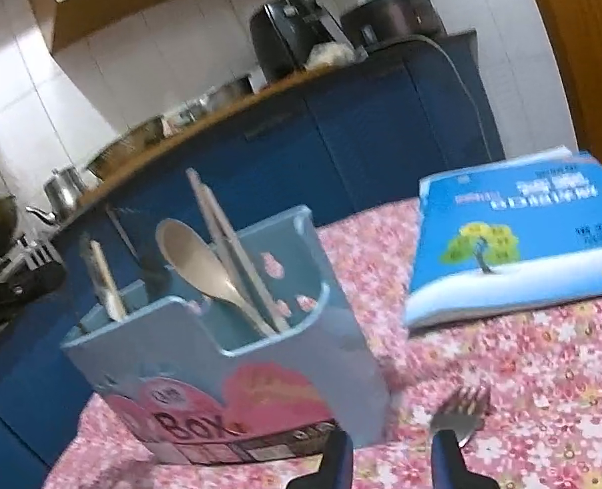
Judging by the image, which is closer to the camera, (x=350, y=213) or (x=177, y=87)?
(x=350, y=213)

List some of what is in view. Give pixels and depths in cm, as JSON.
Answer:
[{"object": "blue book", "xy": [535, 237], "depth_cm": 26.5}, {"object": "wooden spoon", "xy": [201, 262], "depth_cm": 22.7}, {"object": "blue utensil box", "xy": [227, 363], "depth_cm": 18.5}]

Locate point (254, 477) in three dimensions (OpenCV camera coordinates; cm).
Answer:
(-3.1, 12.7, 20.2)

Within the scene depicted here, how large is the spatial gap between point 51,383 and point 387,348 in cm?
61.3

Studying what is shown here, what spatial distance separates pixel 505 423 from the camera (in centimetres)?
15.8

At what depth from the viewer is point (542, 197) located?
1.050ft

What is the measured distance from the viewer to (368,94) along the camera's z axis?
0.986 m

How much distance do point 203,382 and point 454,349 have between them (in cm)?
14.1

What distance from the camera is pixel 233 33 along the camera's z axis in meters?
1.315

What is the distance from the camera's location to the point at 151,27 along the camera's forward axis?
1.151m

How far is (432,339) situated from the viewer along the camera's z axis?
0.234 metres

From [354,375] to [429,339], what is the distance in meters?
0.066

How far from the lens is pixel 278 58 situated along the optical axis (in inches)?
44.94

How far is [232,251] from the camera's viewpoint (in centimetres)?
22.9

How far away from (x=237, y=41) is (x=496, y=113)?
0.950 m

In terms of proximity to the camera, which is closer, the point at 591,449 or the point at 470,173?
the point at 591,449

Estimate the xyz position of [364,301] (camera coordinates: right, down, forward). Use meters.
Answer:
(0.049, 0.045, 0.314)
